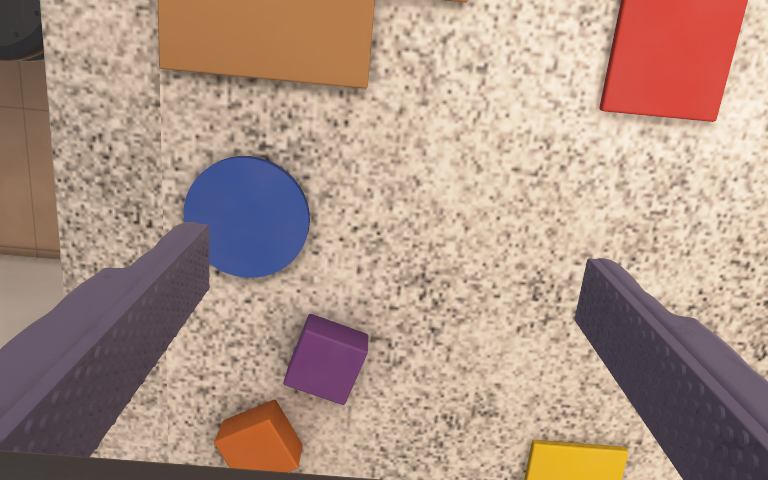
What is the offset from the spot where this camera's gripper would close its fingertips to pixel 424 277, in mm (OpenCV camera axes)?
(26, 17, 246)

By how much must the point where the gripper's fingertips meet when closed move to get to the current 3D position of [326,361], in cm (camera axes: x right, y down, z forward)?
(-4.7, 7.8, 23.5)

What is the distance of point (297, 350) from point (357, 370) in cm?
4.7

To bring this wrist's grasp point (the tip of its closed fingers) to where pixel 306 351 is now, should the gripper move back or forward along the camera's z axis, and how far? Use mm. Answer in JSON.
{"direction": "forward", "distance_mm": 232}

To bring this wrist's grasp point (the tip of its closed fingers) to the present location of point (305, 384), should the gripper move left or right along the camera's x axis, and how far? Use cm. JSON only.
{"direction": "left", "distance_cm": 6.3}

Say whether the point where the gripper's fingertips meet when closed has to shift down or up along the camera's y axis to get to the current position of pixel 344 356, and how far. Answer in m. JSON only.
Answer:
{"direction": "down", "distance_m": 0.074}

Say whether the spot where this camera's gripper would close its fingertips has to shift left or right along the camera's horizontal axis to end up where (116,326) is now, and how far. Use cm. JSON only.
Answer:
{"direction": "left", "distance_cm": 6.4}

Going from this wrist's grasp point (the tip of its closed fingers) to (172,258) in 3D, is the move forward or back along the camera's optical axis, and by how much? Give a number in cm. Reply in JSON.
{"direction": "back", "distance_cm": 3.8}

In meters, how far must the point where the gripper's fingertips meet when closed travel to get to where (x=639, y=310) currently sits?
0.08

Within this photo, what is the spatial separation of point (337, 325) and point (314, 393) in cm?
5.3

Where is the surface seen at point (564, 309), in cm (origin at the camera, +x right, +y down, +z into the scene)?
(13.9, 5.4, 46.2)

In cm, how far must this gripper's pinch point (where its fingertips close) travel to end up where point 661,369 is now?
9.0

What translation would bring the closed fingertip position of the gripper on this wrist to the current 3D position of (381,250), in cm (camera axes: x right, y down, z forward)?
(-0.6, -0.4, 23.9)

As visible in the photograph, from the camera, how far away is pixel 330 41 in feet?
1.29

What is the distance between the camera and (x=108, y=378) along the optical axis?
0.428ft

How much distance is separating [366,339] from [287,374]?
0.211 feet

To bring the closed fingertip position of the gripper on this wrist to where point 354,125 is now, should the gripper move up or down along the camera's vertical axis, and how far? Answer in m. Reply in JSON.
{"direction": "up", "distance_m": 0.092}

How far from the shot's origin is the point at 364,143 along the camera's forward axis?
1.385 ft

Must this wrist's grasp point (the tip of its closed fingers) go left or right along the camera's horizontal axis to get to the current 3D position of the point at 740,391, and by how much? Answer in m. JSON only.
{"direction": "right", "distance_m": 0.071}

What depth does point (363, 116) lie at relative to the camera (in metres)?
0.42
